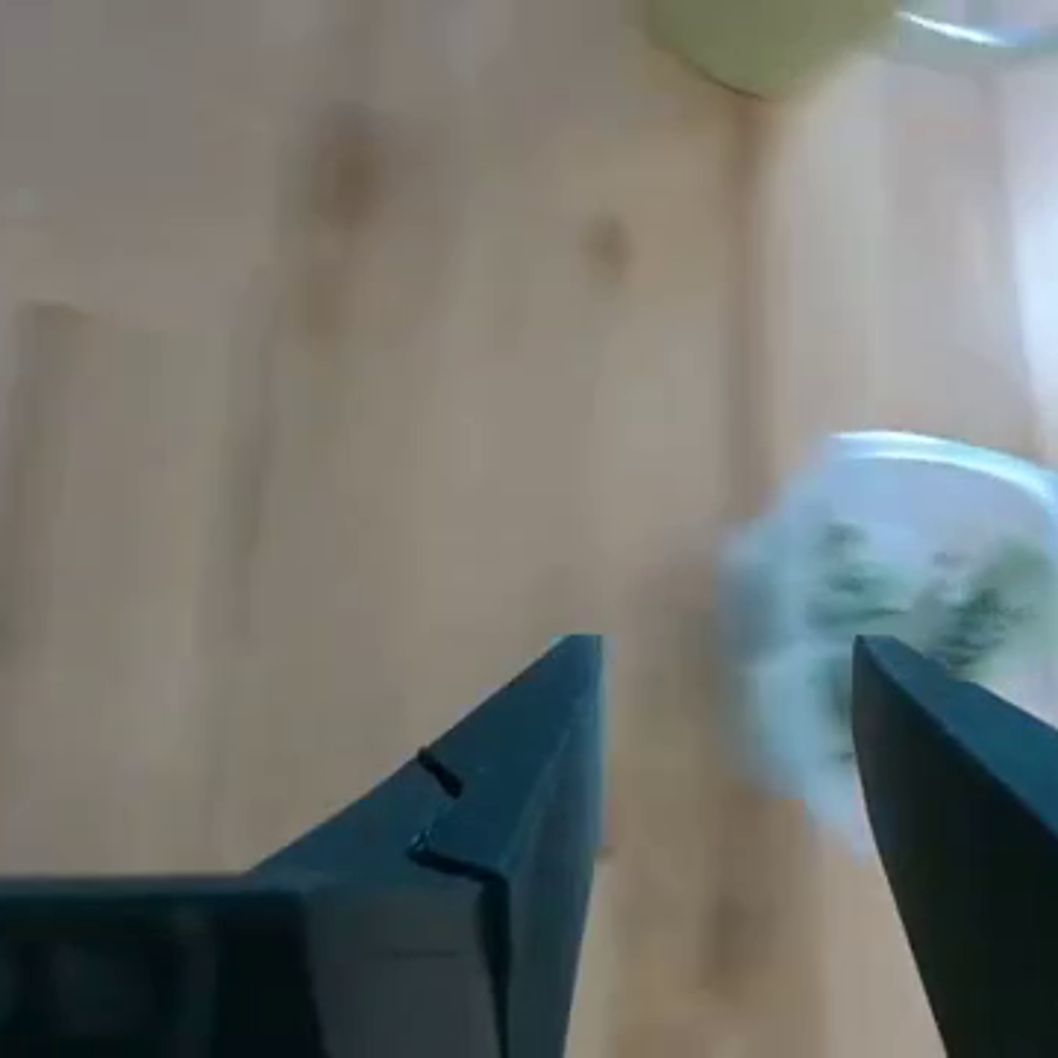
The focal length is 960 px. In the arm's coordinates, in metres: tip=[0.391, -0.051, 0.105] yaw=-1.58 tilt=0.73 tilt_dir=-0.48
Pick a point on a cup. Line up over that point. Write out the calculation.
Cup: pixel (765, 63)
Going straight down, the gripper lands at: (506, 741)
Gap right in the picture ≈ 0.061 m
Gap up in the picture ≈ 0.188 m
Picture right, in the arm's axes = (cos(yaw), sin(yaw)) = (cos(-1.58), sin(-1.58)) = (-0.009, -1.000)
Picture up, in the arm's axes = (-sin(yaw), cos(yaw)) = (1.000, -0.009)
Move = gap right * picture right + gap up * picture up = 0.061 * (-0.009, -1.000) + 0.188 * (1.000, -0.009) = (0.187, -0.063) m
Goal = tip + move = (0.391, -0.051) + (0.187, -0.063) = (0.578, -0.114) m
Distance to move = sqrt(0.187^2 + (-0.063)^2) = 0.197 m
Lined up before the move (within 0.02 m)? 0.197 >= 0.02, so no
